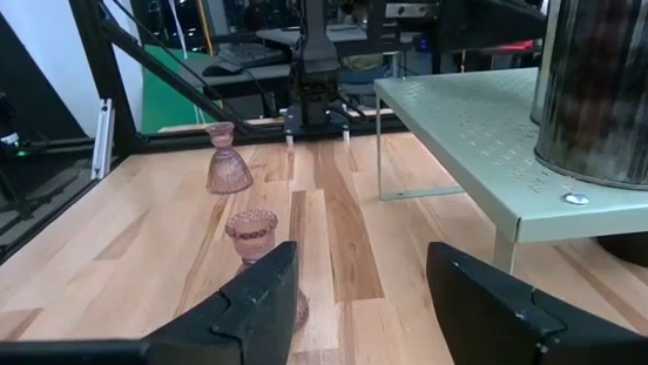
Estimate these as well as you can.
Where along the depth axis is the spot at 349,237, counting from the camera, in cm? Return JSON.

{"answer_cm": 42.0}

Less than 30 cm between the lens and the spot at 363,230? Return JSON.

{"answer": false}

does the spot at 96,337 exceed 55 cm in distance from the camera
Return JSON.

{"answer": false}

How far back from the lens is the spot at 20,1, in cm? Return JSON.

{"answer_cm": 245.2}

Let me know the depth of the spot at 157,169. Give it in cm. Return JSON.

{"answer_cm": 65.7}

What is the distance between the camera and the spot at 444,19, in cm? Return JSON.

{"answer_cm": 30.3}

